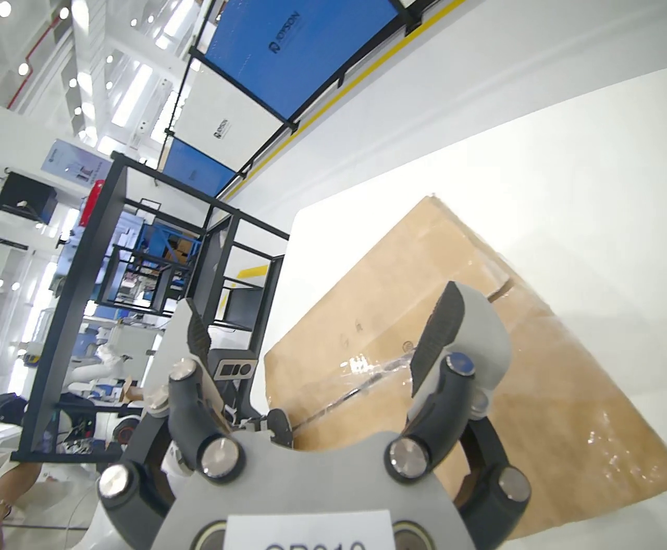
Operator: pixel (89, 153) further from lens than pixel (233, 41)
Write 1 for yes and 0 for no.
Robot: 1
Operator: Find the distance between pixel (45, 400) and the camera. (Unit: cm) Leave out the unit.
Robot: 58
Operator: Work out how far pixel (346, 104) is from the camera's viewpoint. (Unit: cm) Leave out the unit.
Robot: 187
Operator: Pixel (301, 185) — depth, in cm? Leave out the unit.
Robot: 202
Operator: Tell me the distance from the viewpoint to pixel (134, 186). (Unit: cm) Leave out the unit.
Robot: 346
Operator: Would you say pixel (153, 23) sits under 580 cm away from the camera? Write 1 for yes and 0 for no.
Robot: 1
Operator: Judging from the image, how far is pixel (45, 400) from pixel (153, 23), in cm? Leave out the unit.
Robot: 511
